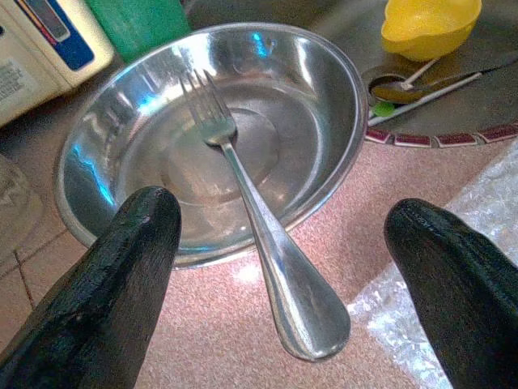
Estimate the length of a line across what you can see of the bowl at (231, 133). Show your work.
True size ≈ 16.2 cm
Opposite edges: (63, 220), (356, 70)
Size in pixels = √((356 - 63)² + (220 - 70)²) = 329 px
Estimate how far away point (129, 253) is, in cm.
6.8
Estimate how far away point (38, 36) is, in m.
0.20
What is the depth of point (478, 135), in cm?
17.1
